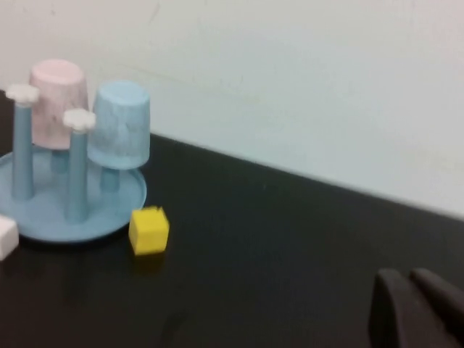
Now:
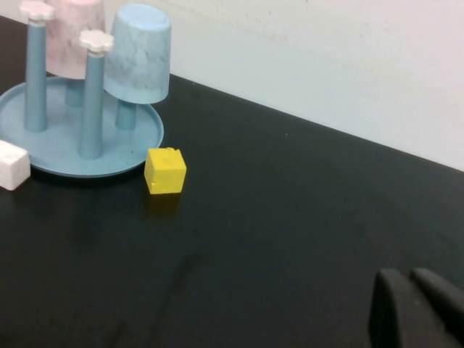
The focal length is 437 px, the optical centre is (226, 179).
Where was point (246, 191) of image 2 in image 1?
[226, 246]
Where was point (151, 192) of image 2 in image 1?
[136, 253]
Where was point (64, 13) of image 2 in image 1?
[49, 92]
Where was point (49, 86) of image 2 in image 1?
[35, 154]
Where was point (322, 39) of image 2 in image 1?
[292, 98]
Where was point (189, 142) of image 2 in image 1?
[172, 198]
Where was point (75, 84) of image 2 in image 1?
[61, 152]
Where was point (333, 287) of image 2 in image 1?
[312, 337]
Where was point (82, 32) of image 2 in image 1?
[66, 112]
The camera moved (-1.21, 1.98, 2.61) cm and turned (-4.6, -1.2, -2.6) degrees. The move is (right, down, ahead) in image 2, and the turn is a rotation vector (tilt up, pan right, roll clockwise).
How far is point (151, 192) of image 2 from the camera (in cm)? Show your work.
Match in image 1: (136, 253)
Lens distortion: small
Without the rotation = (136, 253) rotated by (4.6, 1.2, 2.6) degrees = (144, 213)
Shift in y = 213 − 192 = 21 px
Pixels from centre = 213 − 179 = 34 px
Depth = (focal length × move down − pixels from centre × move ahead) / shift = (437 × 1.98 − 34 × 2.61) / 21 = (865.26 − 88.74) / 21 = 776.52 / 21 = 37.0 cm
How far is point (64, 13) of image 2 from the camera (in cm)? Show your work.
Match in image 1: (49, 92)
Lens distortion: small
Without the rotation = (49, 92) rotated by (4.6, 1.2, 2.6) degrees = (61, 48)
Shift in y = 48 − 13 = 35 px
Pixels from centre = 48 − 179 = -131 px
Depth = (focal length × move down − pixels from centre × move ahead) / shift = (437 × 1.98 − (-131) × 2.61) / 35 = (865.26 − (-341.91)) / 35 = 1207.17 / 35 = 34.5 cm
